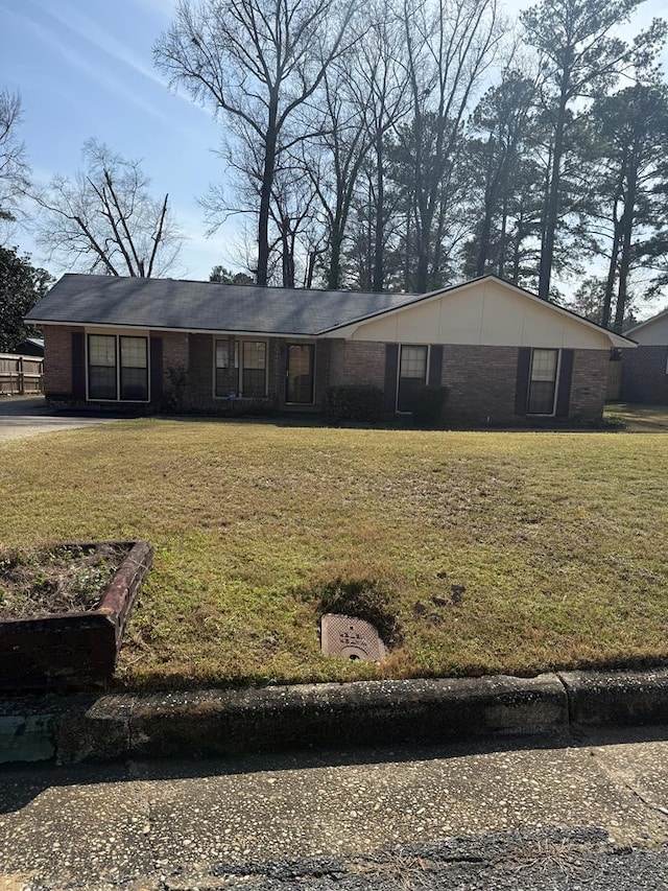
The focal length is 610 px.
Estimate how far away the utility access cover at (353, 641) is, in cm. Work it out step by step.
Opposite edges: (320, 638), (385, 645)
Actual span ≈ 38.8 cm
Apparent span = √((385 − 320)² + (645 − 638)²) = 65 px
Depth = focal length × actual span ÷ apparent span = 610 × 38.8 ÷ 65 = 364.1 cm
